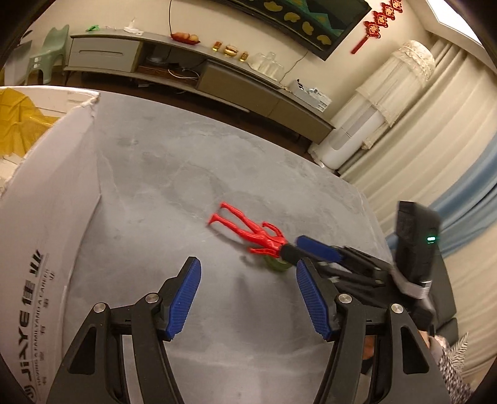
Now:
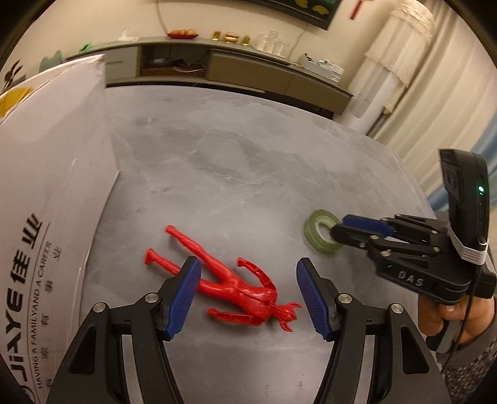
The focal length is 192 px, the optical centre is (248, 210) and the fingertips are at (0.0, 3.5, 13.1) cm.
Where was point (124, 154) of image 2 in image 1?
[105, 176]
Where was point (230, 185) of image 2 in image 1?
[195, 224]
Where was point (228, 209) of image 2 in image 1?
[191, 246]
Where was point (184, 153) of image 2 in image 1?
[159, 186]
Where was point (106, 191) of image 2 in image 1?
[89, 215]
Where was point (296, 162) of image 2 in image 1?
[258, 204]
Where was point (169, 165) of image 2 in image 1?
[144, 196]
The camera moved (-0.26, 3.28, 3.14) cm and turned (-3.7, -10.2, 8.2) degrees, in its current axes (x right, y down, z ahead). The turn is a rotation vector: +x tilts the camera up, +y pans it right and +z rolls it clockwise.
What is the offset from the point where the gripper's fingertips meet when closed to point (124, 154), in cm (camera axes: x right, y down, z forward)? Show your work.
Same point in image 1: (105, 176)
Lens distortion: too large to triangulate
Estimated depth ~ 17.8 cm
Right of the camera ~ -14.1 cm
Down from the camera ~ -6.3 cm
From the fingertips = (right, down, depth) - fingertips = (-14.1, -6.3, 17.8) - (0.0, 3.5, 13.1) = (-14.1, -9.8, 4.7) cm
Is that point where the fingertips would close? no
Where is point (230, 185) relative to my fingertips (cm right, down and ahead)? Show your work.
Same point in image 1: (195, 224)
Lens distortion: small
Corrected for the turn = (195, 224) rotated by (3.7, 10.2, -8.2) degrees = (232, 216)
Shift in y = 216 - 185 = 31 px
Pixels from centre = 216 - 210 = 6 px
Depth = (focal length * move down - pixels from centre * move ahead) / shift = (192 * 3.28 - 6 * 3.14) / 31 = (629.76 - 18.84) / 31 = 610.92 / 31 = 19.7 cm
Right of the camera = (x - centre x) * depth / focal length = (230 - 248) * 19.7 / 192 = -1.8 cm
Down from the camera = (y - centre y) * depth / focal length = (185 - 210) * 19.7 / 192 = -2.6 cm
From the fingertips = (right, down, depth) - fingertips = (-1.8, -2.6, 19.7) - (0.0, 3.5, 13.1) = (-1.8, -6.1, 6.6) cm
Is that point where the fingertips would close? no
